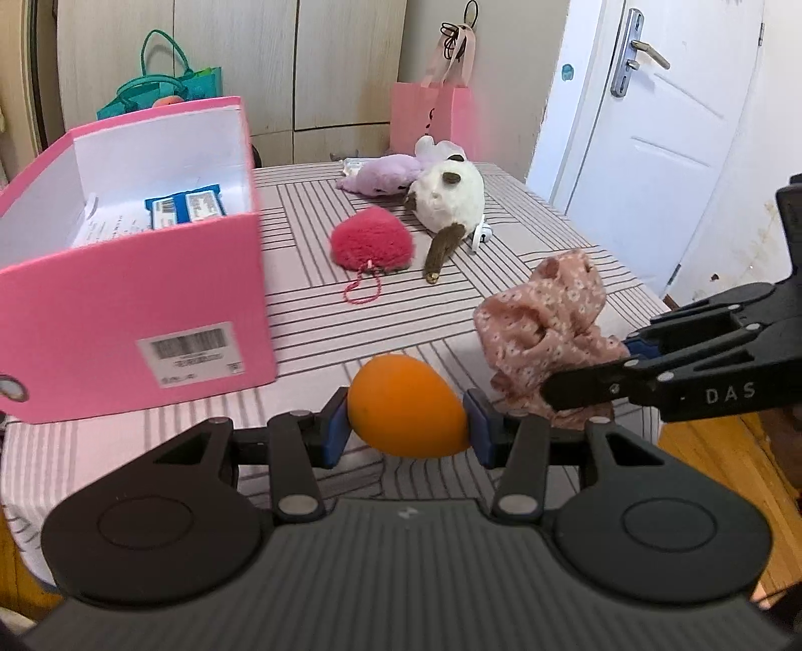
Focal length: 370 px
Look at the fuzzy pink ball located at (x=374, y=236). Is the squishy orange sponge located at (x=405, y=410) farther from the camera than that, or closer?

closer

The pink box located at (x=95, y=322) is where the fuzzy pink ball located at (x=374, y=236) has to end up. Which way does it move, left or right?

left

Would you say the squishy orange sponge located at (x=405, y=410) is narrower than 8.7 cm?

Yes.

